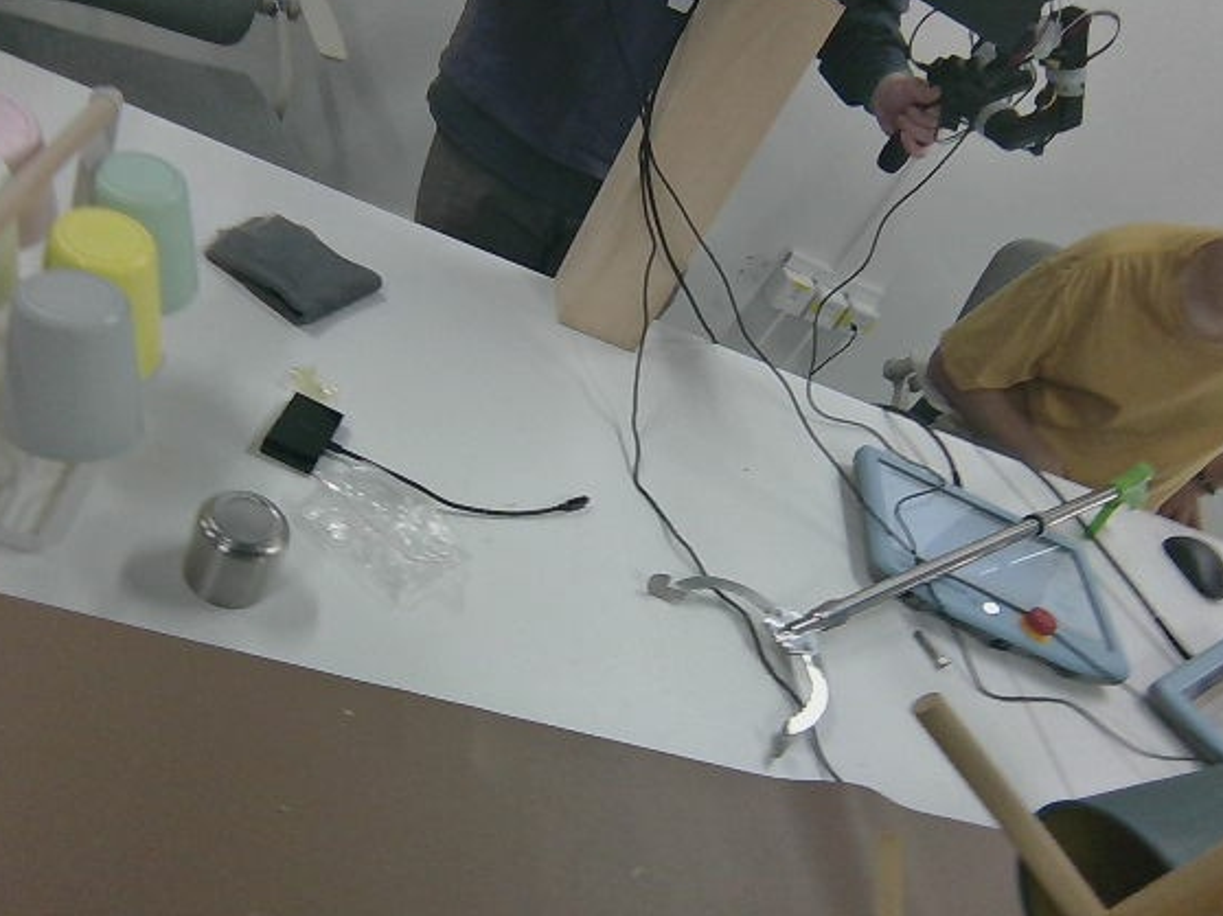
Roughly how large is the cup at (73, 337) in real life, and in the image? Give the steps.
Actual size: about 10.4 cm
Edge pixels: (73, 270), (73, 461)
Apparent size = 461 - 270 = 191 px
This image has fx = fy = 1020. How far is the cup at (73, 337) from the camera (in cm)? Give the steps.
Distance from the camera = focal length * actual size / apparent size = 1020 * 10.4 / 191 = 55.5 cm
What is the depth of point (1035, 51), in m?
0.978
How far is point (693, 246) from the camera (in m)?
1.032
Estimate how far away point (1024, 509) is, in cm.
127.3
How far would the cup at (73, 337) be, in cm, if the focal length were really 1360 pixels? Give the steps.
Distance from the camera = focal length * actual size / apparent size = 1360 * 10.4 / 191 = 74.1 cm
